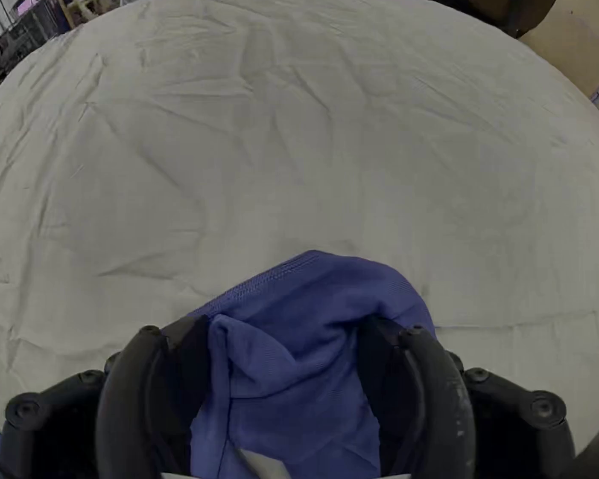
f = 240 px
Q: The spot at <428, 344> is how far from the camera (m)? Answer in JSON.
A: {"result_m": 0.071}
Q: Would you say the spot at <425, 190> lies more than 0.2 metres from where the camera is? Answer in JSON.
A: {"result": false}
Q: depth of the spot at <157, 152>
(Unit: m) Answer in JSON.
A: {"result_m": 0.124}
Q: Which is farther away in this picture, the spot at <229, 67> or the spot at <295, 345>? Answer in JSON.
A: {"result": "spot at <229, 67>"}
